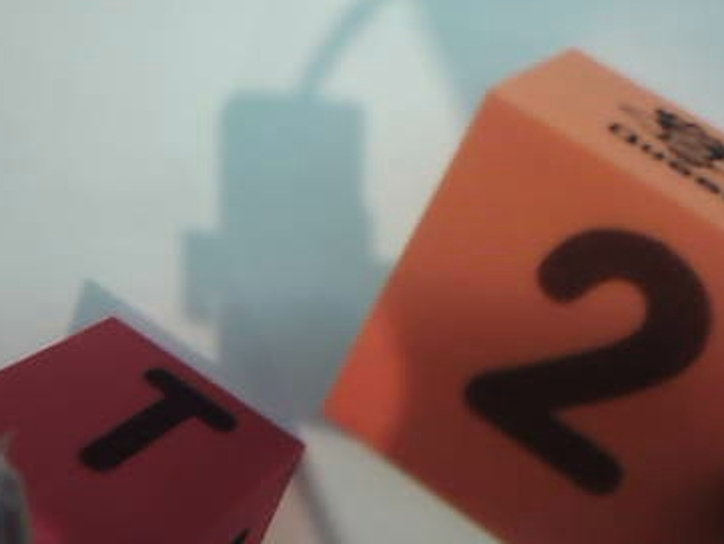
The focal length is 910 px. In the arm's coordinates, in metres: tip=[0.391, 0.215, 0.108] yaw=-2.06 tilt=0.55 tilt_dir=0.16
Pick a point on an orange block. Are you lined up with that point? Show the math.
Orange block: at (614, 342)
Spot straight below the gripper: (457, 413)
Offset right in the picture: about 0.019 m
Offset up in the picture: about 0.013 m
Picture right, in the arm's axes = (cos(yaw), sin(yaw)) = (cos(-2.06), sin(-2.06)) = (-0.470, -0.883)
Picture up, in the arm's axes = (-sin(yaw), cos(yaw)) = (0.883, -0.470)
Move = offset right * picture right + offset up * picture up = 0.019 * (-0.470, -0.883) + 0.013 * (0.883, -0.470) = (0.003, -0.023) m
Goal = tip + move = (0.391, 0.215) + (0.003, -0.023) = (0.394, 0.192) m
Length of the move = sqrt(0.003^2 + (-0.023)^2) = 0.023 m
Lined up (within 0.02 m)? 0.023 >= 0.02, so no
